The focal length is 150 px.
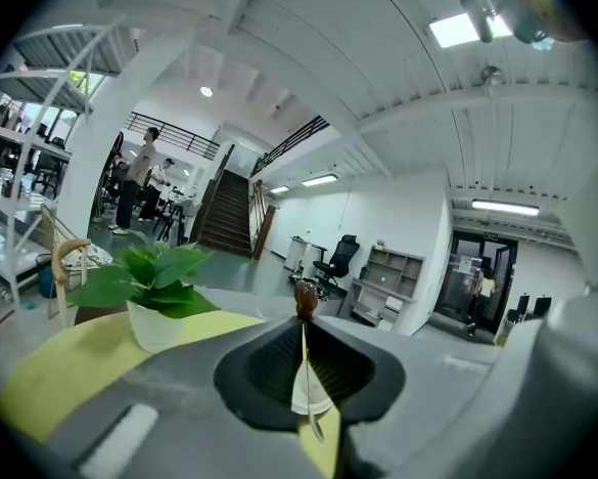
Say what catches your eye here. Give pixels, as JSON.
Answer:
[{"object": "person", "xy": [137, 177]}]

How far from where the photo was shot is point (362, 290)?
2.307 m

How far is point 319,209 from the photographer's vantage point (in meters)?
3.542

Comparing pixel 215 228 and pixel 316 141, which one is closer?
pixel 316 141

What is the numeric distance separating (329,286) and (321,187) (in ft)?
7.792

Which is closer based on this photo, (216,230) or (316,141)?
(316,141)

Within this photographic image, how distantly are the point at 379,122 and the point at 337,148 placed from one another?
85.5cm

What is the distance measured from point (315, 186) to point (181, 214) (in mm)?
3062

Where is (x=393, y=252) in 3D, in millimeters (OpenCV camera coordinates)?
(1391, 194, 2083)

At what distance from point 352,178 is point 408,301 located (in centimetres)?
253.5

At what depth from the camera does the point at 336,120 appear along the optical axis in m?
1.611

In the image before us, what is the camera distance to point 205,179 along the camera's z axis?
2.664 meters

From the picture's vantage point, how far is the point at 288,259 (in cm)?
335.9

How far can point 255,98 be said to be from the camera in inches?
159.56

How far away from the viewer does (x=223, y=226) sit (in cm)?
329.8

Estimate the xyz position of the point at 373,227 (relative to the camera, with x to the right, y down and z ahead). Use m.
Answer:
(1.260, -0.195, 2.455)

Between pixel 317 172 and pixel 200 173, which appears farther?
pixel 200 173

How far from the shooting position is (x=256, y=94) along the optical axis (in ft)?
12.682
